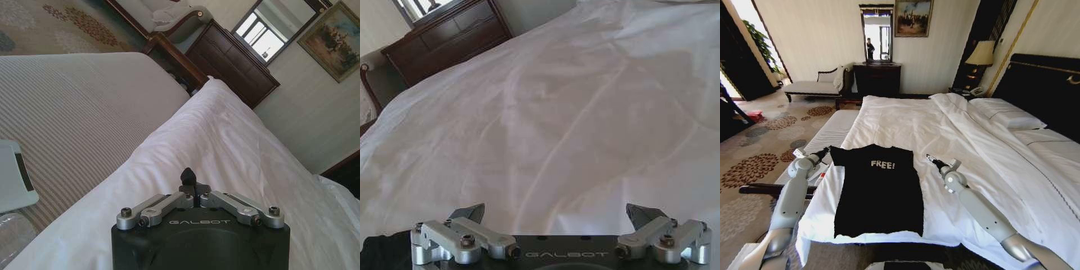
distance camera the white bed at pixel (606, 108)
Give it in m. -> 0.43 m
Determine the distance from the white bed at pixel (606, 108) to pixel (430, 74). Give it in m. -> 2.80 m
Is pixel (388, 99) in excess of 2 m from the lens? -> Yep
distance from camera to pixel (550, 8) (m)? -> 3.20 m
